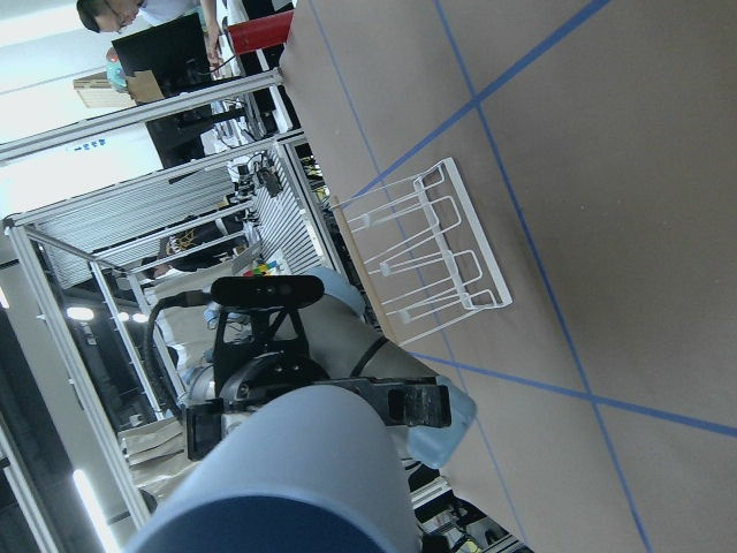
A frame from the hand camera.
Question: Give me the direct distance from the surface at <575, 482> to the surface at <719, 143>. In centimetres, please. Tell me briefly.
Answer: A string stretched from the surface at <575, 482> to the surface at <719, 143> would measure 56.9 centimetres.

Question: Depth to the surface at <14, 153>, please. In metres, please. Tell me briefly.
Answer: From the viewpoint of this photo, the surface at <14, 153> is 1.201 metres away.

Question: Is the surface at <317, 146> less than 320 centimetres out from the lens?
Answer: yes

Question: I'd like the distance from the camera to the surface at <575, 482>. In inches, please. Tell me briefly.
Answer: From the lens, the surface at <575, 482> is about 31.0 inches away.

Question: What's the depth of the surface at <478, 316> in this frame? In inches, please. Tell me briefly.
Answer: From the viewpoint of this photo, the surface at <478, 316> is 34.3 inches away.

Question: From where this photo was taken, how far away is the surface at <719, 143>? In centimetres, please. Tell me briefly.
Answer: The distance from the camera to the surface at <719, 143> is 39.1 centimetres.

